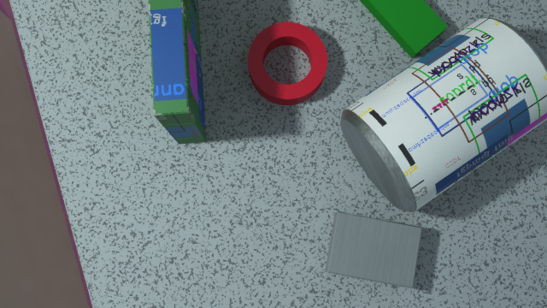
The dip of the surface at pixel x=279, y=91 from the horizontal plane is 1 degree.
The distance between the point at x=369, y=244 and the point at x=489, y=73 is 125 millimeters.
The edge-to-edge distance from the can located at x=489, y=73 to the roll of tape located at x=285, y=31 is 27 millimeters.
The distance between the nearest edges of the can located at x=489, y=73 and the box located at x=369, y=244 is 9 millimeters.
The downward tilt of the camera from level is 82 degrees.
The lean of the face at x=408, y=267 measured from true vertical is 90 degrees.
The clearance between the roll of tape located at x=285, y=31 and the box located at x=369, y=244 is 76 millimeters.
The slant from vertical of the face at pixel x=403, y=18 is 90 degrees.
